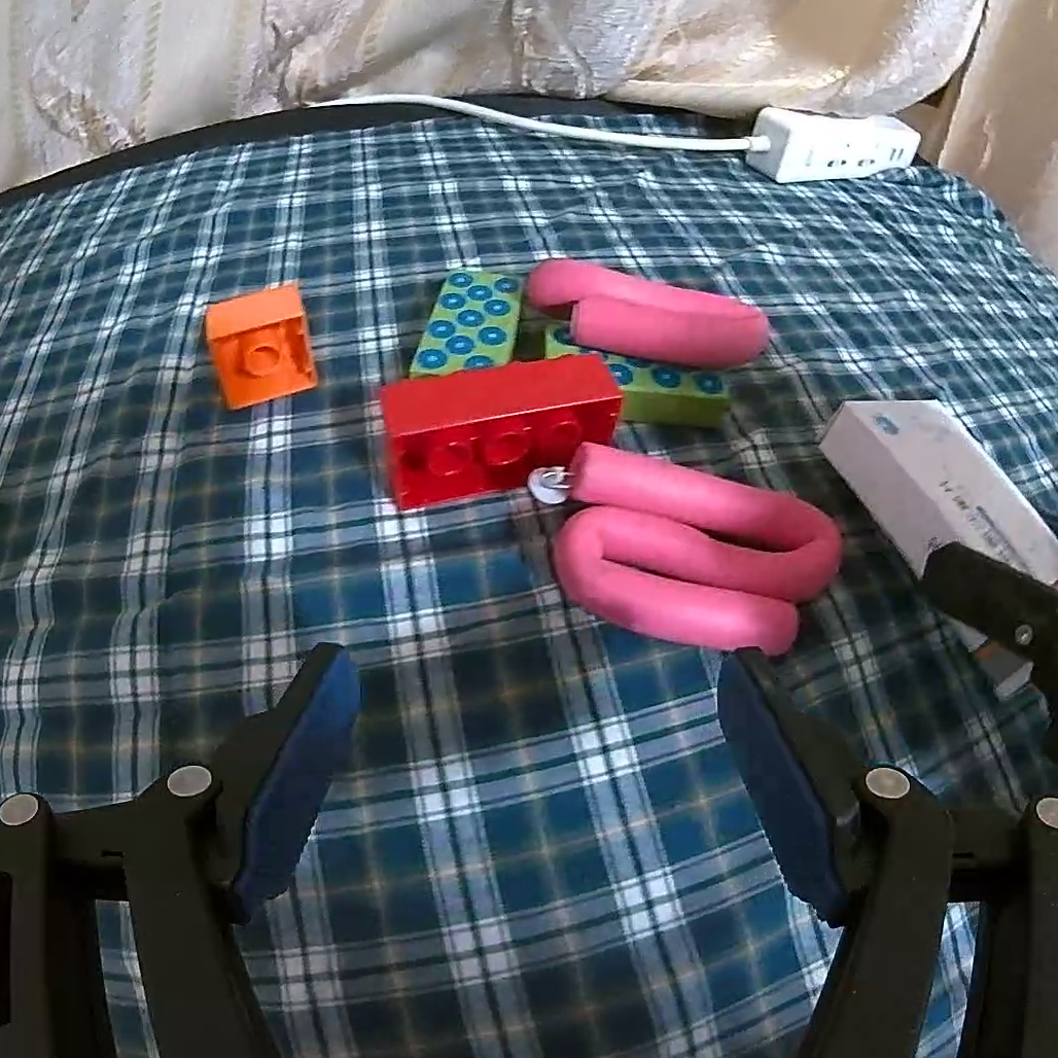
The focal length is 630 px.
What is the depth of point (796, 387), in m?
0.22
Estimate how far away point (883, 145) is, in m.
0.38
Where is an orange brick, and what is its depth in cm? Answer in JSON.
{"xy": [254, 333], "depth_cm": 17.8}
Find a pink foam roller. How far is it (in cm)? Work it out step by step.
Position in the image: (626, 315)
Endpoints: (524, 290), (764, 345)
Size in pixels = √((764 − 524)² + (345 − 290)²) = 246 px
Physical size ≈ 8.4 cm
Depth = focal length × physical size ÷ size in pixels = 630 × 8.4 ÷ 246 = 21.5 cm
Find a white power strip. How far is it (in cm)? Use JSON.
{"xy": [809, 147], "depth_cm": 34.0}
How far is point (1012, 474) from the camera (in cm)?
21.3
